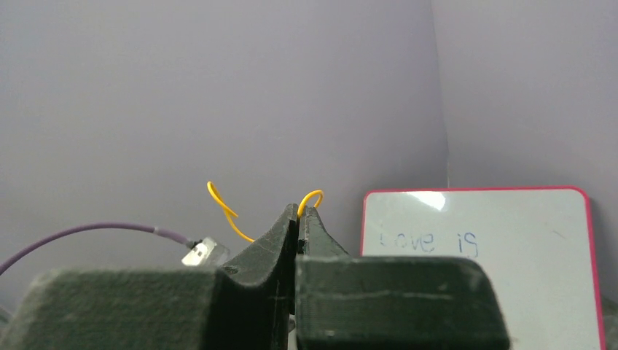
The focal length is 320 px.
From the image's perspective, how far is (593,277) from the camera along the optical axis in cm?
51.0

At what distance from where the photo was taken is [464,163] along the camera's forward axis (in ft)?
2.721

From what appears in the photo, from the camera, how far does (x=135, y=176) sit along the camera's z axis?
0.578 m

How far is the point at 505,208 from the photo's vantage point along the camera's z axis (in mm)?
599

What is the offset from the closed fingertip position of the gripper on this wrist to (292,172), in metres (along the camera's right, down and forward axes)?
(-0.044, -0.021, 0.557)

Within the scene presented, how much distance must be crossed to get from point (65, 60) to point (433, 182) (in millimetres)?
857

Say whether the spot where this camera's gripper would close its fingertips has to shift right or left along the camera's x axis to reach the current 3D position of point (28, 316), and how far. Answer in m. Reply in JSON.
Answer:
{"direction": "left", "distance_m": 0.022}

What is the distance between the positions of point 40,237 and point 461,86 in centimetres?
89.5

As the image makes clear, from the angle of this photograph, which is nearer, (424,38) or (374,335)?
(374,335)

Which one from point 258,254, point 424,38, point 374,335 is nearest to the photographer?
point 374,335

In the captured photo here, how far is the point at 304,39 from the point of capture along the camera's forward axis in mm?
609

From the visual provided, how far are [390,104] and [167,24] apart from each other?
487mm

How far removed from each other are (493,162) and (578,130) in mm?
213

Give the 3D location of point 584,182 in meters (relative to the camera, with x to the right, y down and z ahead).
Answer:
(0.482, 0.016, 0.558)

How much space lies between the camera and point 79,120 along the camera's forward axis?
0.514m

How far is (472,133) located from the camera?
75.6 cm

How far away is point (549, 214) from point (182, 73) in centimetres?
69.6

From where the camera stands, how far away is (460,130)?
2.591 feet

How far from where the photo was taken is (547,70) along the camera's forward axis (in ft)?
1.751

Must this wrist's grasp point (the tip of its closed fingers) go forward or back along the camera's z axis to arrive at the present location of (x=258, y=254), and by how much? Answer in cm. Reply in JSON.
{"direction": "back", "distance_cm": 6.2}

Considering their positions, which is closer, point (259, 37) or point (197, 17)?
point (197, 17)

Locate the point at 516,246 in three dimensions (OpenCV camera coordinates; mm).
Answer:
(370, 134, 575)

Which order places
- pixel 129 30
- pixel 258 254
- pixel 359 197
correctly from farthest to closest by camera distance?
pixel 359 197 > pixel 129 30 > pixel 258 254

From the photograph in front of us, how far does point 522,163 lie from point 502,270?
0.234 m

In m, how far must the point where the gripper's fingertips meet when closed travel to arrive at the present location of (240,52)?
0.503

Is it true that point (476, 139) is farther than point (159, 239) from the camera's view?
Yes

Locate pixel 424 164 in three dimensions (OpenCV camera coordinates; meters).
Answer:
(0.298, -0.025, 0.857)
